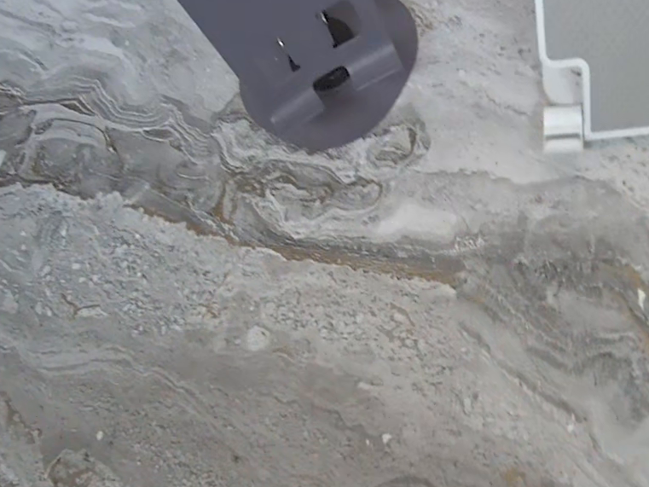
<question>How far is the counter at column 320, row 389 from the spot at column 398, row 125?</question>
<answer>The distance is about 11.4 centimeters.</answer>
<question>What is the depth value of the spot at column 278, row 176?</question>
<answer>Estimated at 28.5 centimeters.</answer>
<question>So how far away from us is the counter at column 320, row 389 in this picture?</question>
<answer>I'd say 23.9 centimeters.</answer>
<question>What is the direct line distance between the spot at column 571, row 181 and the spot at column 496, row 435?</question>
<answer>I'd say 10.3 centimeters.</answer>
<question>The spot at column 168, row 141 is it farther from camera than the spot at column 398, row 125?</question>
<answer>yes</answer>
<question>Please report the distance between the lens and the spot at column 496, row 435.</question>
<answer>About 20.1 centimeters from the camera.</answer>
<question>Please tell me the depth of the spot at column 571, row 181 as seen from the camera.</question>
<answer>22.5 centimeters, roughly.</answer>
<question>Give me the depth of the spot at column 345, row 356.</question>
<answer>Approximately 23.9 centimeters.</answer>
